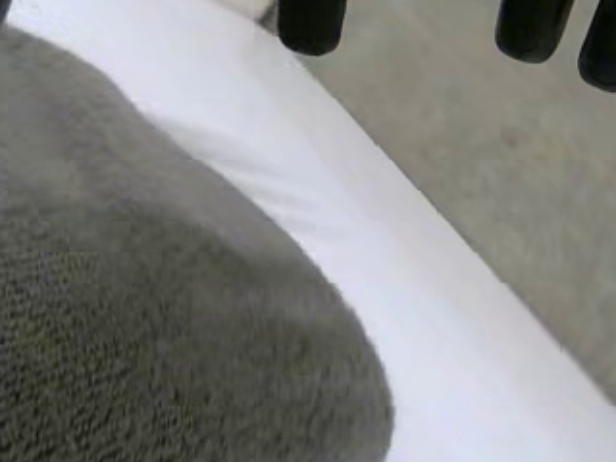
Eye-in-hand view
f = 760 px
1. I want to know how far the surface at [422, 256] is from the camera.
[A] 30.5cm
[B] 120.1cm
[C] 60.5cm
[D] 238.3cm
[C] 60.5cm
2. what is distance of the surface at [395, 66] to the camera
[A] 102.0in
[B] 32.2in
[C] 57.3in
[B] 32.2in
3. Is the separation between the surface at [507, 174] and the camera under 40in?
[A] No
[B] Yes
[B] Yes
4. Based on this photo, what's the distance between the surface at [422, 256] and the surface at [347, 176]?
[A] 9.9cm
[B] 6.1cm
[A] 9.9cm
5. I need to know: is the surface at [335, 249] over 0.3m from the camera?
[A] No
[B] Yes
[B] Yes
